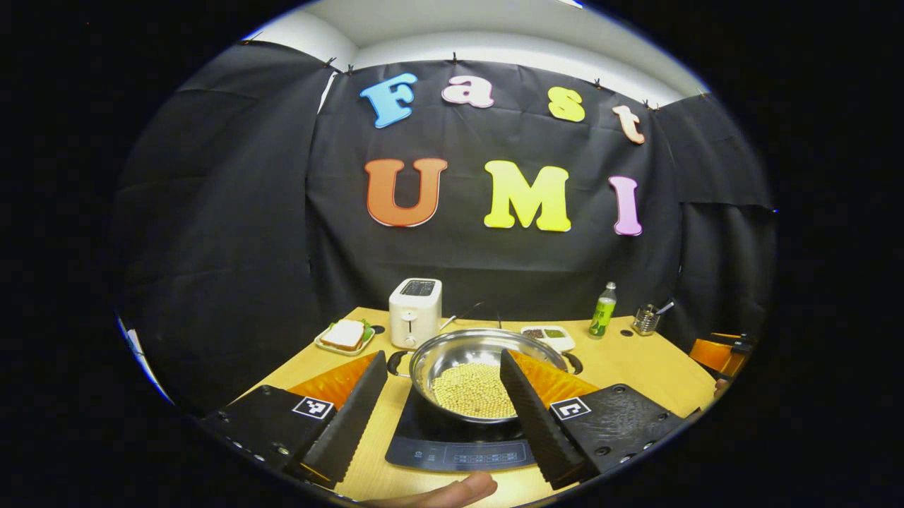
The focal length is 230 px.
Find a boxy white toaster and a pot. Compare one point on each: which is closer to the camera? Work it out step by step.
Boxy white toaster: at (415, 298), depth ≈ 52.0 cm
Pot: at (456, 348), depth ≈ 39.6 cm
Compare the depths: 39.6 < 52.0
Closer: pot
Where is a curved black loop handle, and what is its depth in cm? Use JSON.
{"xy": [573, 358], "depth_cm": 43.0}
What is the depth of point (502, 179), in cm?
75.4
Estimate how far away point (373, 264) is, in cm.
80.9
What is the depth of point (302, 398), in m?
0.064
